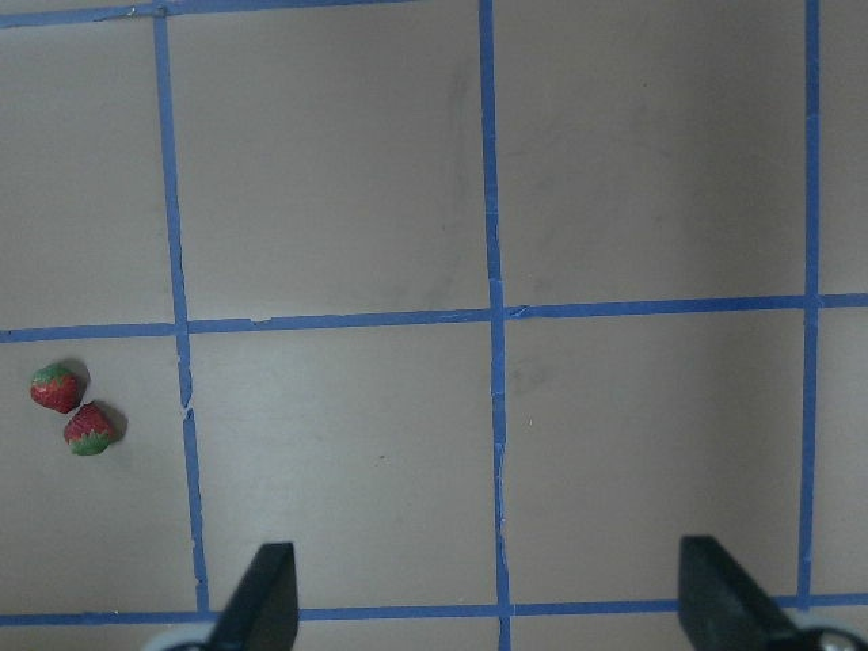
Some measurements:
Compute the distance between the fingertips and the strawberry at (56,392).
About 42.8 cm.
